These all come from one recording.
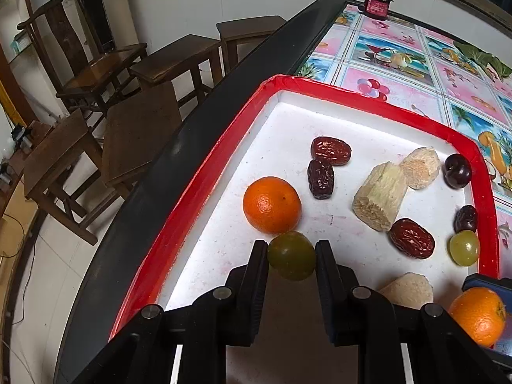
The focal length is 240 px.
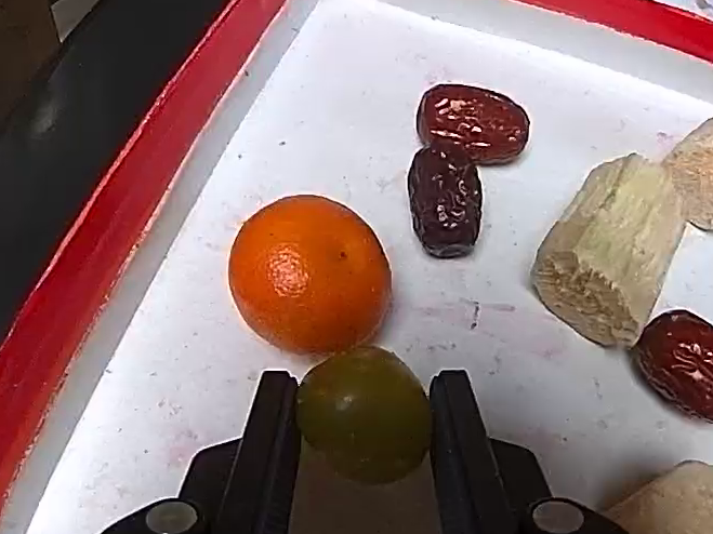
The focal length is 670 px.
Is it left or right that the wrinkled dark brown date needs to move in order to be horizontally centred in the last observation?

left

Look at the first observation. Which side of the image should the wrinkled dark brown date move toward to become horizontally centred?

left

